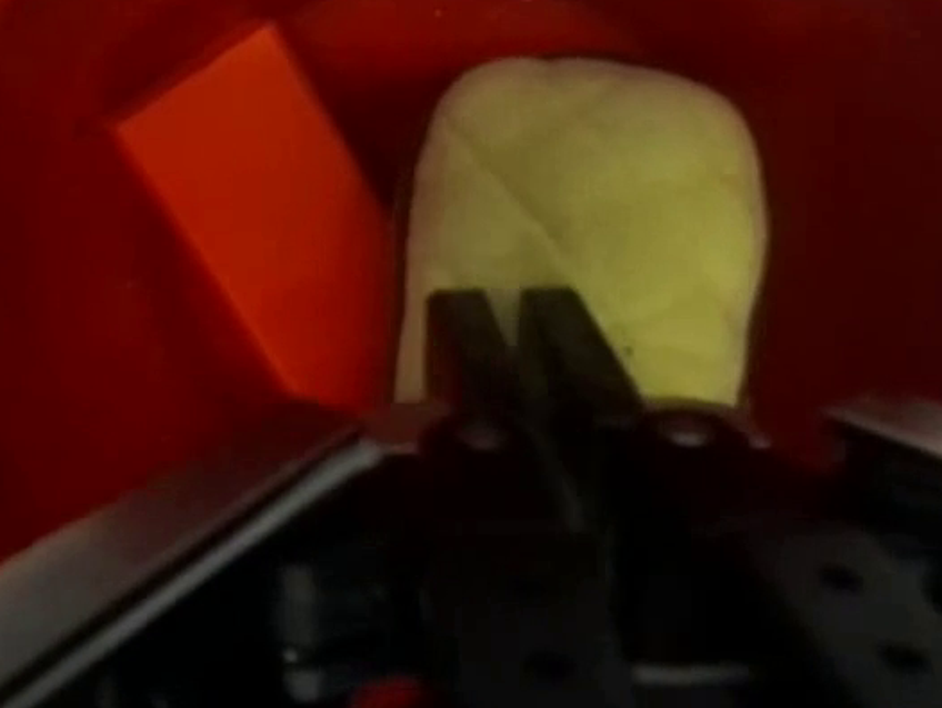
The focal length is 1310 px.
### If the picture were rotated 90 degrees to the left, would the orange block @ <230, 140> sit above or below the yellow plushy @ <588, 162>?
Below

### A person faces the camera. To push the yellow plushy @ <588, 162> toward the orange block @ <230, 140>, which way should they slide it, their left or right?
Right

